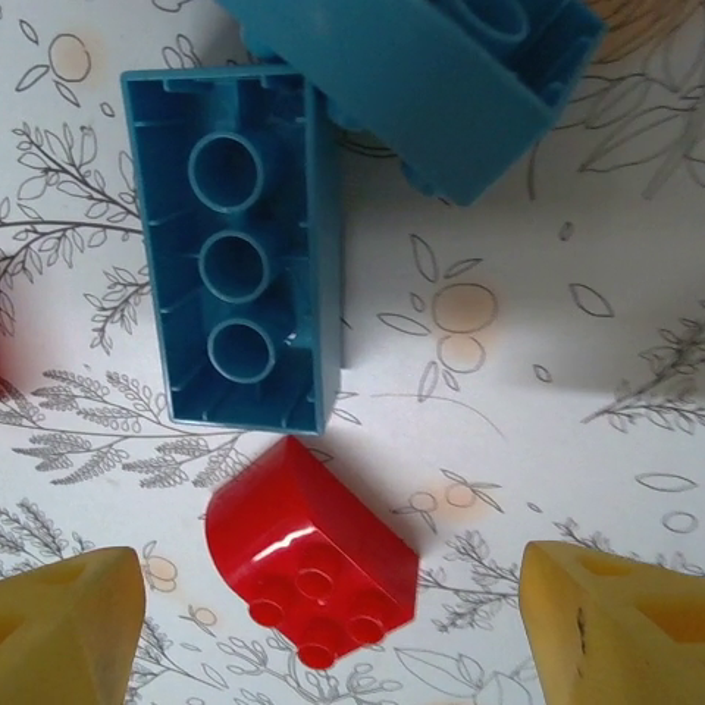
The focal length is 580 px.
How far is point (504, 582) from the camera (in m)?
0.142
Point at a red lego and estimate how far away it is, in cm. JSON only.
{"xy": [313, 564], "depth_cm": 12.6}
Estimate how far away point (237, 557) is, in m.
0.132
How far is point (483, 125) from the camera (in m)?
0.073
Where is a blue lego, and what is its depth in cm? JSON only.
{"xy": [438, 75], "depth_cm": 7.2}
